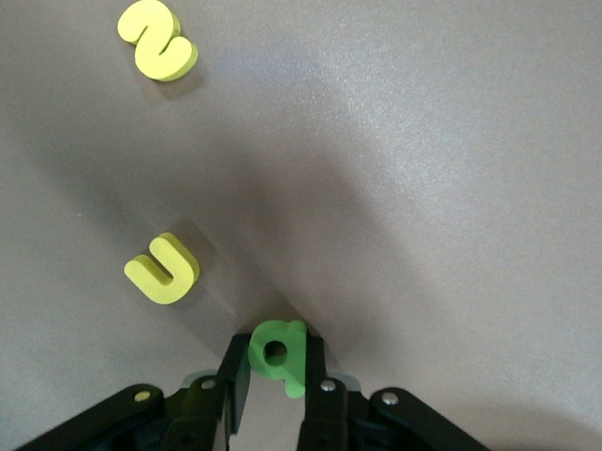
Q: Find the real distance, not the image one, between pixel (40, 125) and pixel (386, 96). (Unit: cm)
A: 13.1 centimetres
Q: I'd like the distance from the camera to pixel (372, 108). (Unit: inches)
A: 5.3 inches
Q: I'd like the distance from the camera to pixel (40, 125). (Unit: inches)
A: 5.4 inches
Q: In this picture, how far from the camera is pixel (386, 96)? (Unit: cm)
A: 13.4 centimetres
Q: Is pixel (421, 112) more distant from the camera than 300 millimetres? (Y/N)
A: N
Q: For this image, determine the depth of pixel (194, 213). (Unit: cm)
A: 14.5 centimetres
